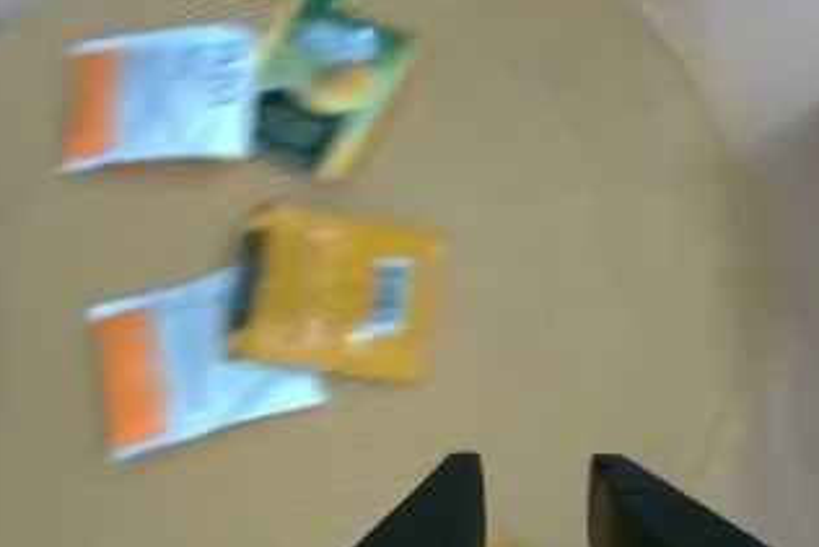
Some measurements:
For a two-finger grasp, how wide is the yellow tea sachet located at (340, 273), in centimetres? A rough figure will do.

8 centimetres

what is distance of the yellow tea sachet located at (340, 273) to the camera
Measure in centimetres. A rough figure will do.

33 centimetres

